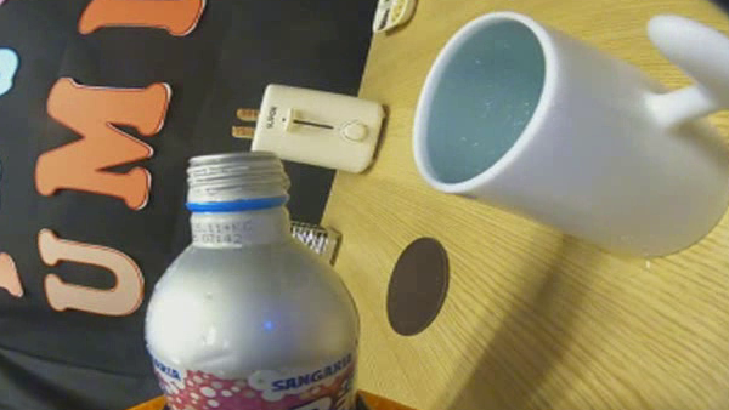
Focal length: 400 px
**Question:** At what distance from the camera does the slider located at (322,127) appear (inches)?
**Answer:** The range from the camera to the slider located at (322,127) is 21.0 inches.

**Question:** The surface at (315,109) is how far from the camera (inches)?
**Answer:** The camera depth at the surface at (315,109) is 20.7 inches.

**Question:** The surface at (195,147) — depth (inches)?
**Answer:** The surface at (195,147) is at a depth of 33.3 inches.

